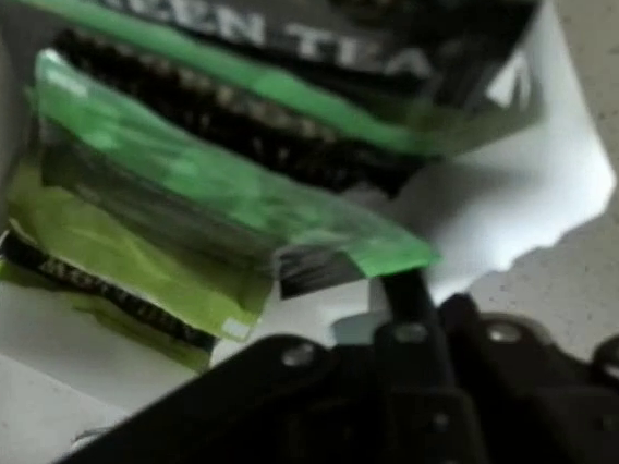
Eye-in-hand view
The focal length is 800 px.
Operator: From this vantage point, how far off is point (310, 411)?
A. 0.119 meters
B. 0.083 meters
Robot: A
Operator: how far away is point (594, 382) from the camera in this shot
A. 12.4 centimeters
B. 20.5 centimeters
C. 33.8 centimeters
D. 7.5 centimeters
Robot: A
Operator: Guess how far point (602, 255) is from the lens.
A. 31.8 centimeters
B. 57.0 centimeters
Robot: A
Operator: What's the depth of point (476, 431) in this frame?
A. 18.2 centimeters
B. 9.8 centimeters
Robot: B
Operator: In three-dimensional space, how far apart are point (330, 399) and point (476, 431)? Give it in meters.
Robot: 0.029 meters.
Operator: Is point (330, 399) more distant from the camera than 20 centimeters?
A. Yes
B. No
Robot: B
